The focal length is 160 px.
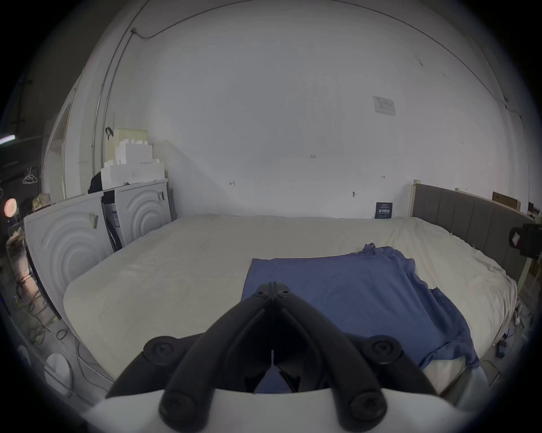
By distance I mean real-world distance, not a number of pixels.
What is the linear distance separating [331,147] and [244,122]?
2.327ft

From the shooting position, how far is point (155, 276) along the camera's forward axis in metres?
0.465

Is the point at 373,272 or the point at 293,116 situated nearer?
the point at 373,272

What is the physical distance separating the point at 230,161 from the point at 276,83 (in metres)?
0.762

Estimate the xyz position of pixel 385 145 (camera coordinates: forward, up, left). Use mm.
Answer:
(1030, 599, -947)

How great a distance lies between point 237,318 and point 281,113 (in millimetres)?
1328

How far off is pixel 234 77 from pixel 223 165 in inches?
31.95

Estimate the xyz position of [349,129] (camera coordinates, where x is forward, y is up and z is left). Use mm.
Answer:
(1046, 691, -618)

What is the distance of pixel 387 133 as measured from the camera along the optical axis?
997mm

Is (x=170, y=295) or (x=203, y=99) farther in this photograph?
(x=203, y=99)

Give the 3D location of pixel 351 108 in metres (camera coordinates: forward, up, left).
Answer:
(0.992, 0.869, -0.641)

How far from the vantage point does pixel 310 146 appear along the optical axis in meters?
1.125

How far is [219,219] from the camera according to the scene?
1141mm

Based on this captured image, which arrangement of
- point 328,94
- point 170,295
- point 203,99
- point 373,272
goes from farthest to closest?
point 203,99 > point 328,94 > point 373,272 > point 170,295

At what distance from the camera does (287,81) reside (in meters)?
0.987

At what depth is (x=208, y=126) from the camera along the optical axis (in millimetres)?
1157

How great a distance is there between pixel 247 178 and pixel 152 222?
0.849 m

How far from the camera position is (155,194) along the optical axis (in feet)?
3.489

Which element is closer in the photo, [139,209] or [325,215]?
[139,209]

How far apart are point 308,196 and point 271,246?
2.149 feet

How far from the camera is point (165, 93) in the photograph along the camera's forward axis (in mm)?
1080

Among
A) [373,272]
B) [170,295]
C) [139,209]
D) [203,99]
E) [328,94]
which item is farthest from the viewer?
[203,99]

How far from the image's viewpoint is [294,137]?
1122 millimetres
